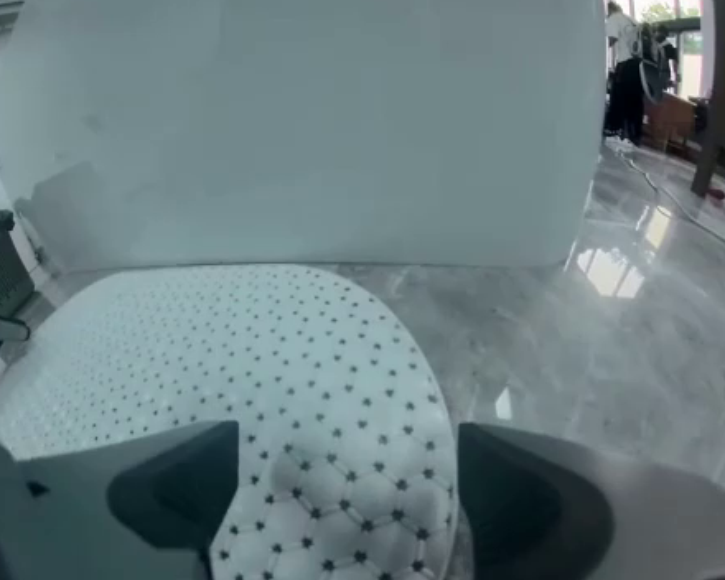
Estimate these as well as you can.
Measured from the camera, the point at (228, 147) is 20.6 centimetres away.
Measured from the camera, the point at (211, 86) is 16.9 centimetres away.
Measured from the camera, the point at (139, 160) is 21.4 centimetres away.
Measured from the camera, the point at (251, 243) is 27.3 centimetres away.
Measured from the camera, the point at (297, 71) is 16.3 centimetres away.
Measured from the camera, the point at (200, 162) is 21.6 centimetres away.
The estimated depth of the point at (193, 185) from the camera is 23.2 centimetres.
